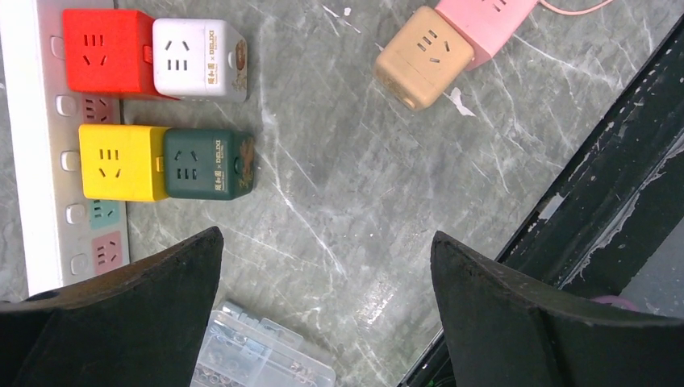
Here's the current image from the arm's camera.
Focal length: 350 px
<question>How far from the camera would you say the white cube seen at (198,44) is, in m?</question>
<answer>about 0.261 m</answer>
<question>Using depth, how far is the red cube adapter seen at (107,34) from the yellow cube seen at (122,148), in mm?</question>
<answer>about 84 mm</answer>
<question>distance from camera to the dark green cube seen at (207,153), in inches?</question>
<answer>about 10.7 in</answer>
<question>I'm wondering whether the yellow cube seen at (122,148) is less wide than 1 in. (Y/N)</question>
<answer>N</answer>
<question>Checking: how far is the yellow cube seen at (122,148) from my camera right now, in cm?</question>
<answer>about 26.5 cm</answer>
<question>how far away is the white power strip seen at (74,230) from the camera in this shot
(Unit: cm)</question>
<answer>about 27.5 cm</answer>
